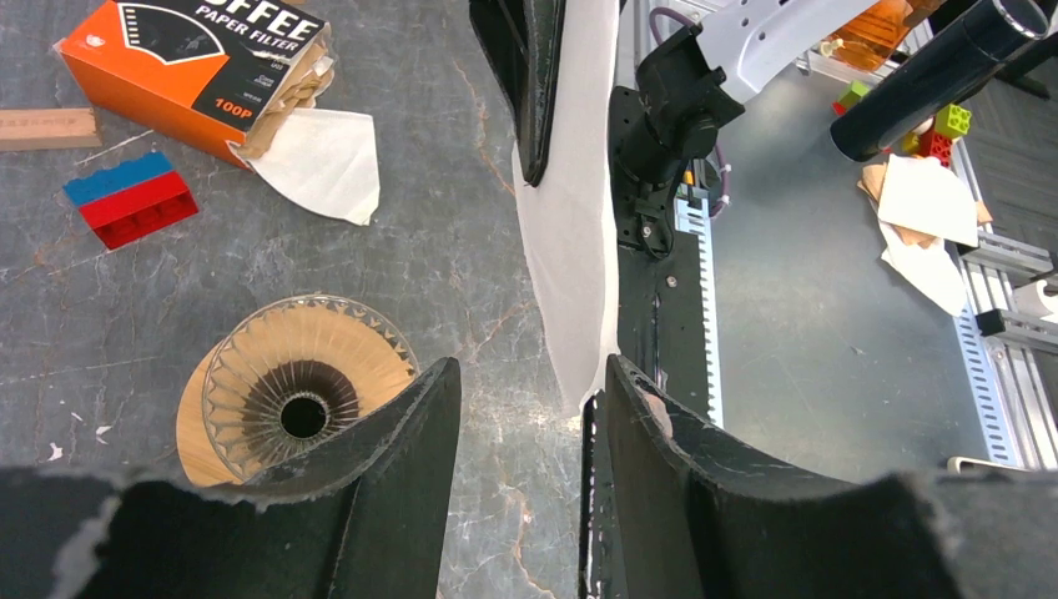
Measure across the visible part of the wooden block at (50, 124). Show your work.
Actual span ≈ 2.9 cm
Endpoints: (50, 109), (51, 149)
Apparent span = √((51 − 50)² + (149 − 109)²) = 40 px
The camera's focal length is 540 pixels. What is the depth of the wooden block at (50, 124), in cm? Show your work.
Depth = focal length × actual span / apparent span = 540 × 2.9 / 40 = 39.1 cm
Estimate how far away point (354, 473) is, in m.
0.073
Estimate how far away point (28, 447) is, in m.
0.326
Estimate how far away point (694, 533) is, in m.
0.064
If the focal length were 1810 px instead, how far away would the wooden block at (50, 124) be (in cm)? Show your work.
Depth = focal length × actual span / apparent span = 1810 × 2.9 / 40 = 131.2 cm
